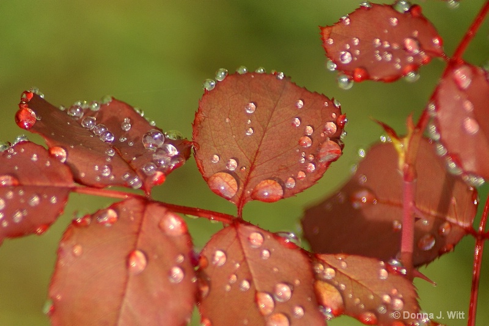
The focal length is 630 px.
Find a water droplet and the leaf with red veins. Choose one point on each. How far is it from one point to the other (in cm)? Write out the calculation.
Water droplet: pixel (268, 191), depth ≈ 10.0 cm
Leaf with red veins: pixel (104, 142), depth ≈ 10.1 cm
Gap in the image plane ≈ 2.7 cm
Depth gap = 10.1 − 10.0 = 0.1 cm
Total distance = √(gap in the image plane² + depth gap²) = √(2.7² + 0.1²) = 2.7 cm
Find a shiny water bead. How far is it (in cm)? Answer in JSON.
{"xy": [223, 185], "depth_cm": 9.9}
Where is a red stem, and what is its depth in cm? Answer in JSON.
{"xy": [169, 206], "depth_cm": 9.5}
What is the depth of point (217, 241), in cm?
9.2
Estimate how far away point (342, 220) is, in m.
0.11
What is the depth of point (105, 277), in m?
0.09
